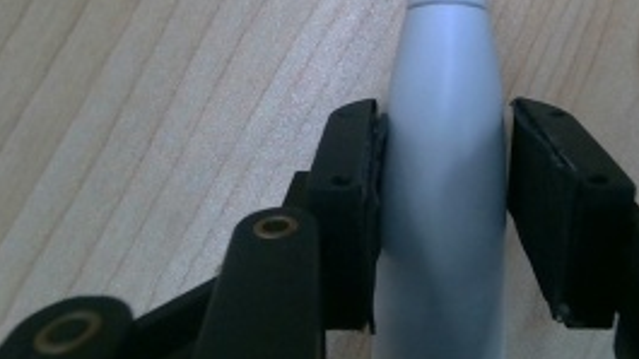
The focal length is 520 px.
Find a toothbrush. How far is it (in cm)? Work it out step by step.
Position in the image: (442, 138)
Endpoints: (387, 112), (503, 114)
Size in the image = √((503 - 387)² + (114 - 112)²) = 116 px
Physical size ≈ 2.0 cm
Distance from the camera = focal length · physical size / size in the image = 520 · 2.0 / 116 = 9.0 cm
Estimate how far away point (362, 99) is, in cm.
10.8
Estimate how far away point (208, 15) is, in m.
0.114
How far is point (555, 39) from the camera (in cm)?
11.3
